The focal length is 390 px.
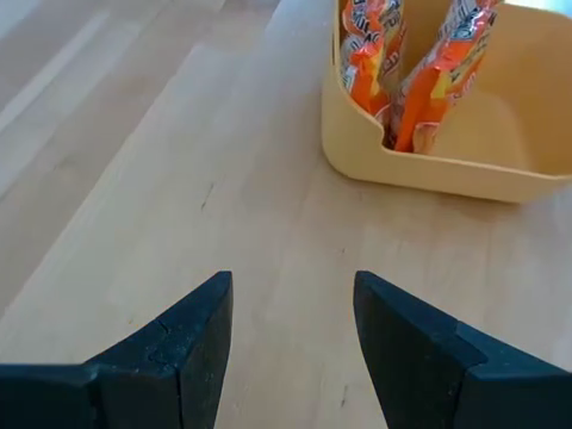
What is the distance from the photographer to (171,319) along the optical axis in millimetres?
73

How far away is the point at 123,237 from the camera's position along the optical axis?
0.797 ft

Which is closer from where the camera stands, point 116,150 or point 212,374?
point 212,374

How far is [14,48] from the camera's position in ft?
0.967

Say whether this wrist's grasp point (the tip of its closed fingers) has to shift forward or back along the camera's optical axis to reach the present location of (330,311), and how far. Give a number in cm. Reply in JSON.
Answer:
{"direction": "forward", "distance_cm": 14.0}

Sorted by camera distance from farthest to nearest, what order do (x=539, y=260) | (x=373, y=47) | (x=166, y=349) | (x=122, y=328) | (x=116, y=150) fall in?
(x=539, y=260), (x=116, y=150), (x=373, y=47), (x=122, y=328), (x=166, y=349)

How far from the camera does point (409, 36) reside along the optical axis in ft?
1.053

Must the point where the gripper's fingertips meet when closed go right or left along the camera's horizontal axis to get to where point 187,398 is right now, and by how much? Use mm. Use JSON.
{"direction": "left", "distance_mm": 18}

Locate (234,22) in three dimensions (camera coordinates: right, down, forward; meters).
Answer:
(-0.049, -0.181, 0.360)

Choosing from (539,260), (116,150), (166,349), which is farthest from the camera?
(539,260)

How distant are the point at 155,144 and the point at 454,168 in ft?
0.695

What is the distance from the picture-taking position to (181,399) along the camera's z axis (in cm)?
5.9

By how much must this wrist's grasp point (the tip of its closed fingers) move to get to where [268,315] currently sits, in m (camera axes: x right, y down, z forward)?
(-0.013, 0.043, 0.131)

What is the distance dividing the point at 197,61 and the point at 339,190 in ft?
0.542

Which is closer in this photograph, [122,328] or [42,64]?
[122,328]

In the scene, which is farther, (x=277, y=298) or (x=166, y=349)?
(x=277, y=298)

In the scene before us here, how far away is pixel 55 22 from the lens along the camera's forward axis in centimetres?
31.6

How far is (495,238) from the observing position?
0.304 m

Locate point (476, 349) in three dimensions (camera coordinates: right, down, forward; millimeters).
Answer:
(31, 22, 66)

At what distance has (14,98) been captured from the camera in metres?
0.274

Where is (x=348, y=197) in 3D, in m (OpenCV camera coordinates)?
(0.046, -0.013, 0.295)

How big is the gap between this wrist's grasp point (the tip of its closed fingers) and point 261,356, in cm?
13.5

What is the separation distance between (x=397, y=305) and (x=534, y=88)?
0.347 metres

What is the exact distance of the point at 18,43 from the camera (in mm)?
297

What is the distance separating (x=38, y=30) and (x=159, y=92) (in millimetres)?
120

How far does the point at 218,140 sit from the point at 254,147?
28mm

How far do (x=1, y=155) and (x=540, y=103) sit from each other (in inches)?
16.73
